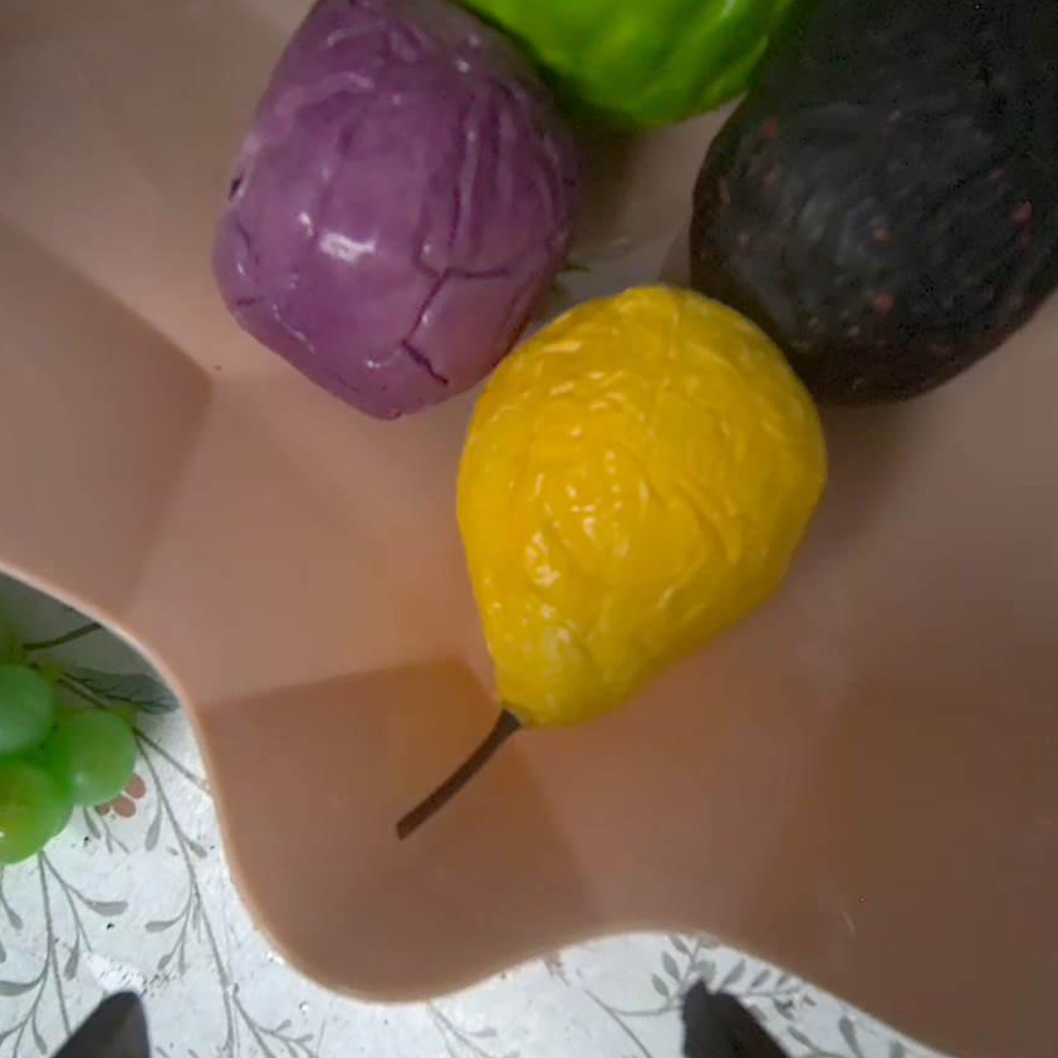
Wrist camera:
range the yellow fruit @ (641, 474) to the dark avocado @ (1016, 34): 6.6 centimeters.
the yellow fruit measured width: 5.2 centimeters.
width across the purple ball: 4.8 centimeters.
